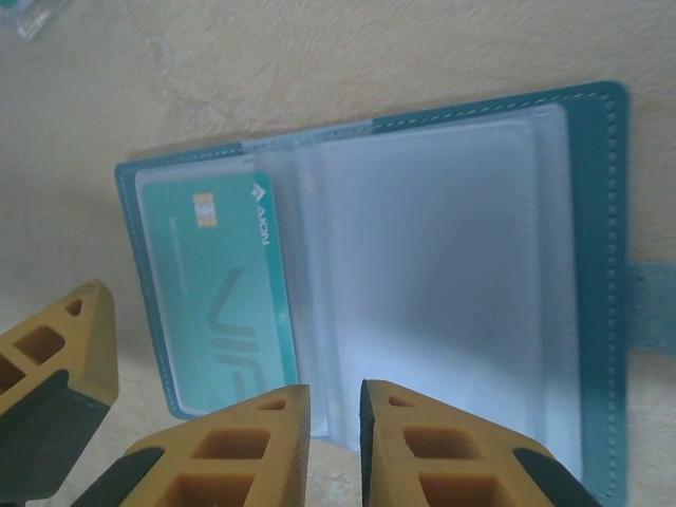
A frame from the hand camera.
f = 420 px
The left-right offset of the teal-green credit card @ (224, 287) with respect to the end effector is 40 mm to the left.
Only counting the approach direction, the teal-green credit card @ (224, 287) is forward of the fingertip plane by 53 mm.
